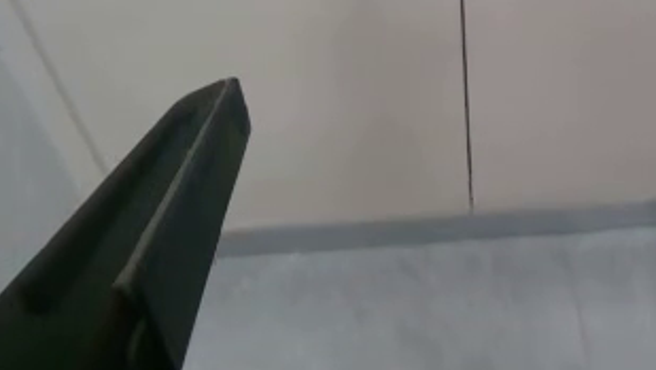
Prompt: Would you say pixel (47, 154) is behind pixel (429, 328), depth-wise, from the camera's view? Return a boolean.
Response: False

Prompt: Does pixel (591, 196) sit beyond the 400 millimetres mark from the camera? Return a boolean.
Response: True

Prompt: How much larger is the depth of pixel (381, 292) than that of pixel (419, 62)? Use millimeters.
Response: 256 millimetres

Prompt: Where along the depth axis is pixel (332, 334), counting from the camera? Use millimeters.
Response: 860 millimetres

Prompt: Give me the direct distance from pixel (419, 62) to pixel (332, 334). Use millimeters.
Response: 378 millimetres

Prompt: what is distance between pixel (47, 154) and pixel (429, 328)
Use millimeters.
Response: 458 millimetres

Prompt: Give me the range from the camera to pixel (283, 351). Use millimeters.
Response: 856 millimetres

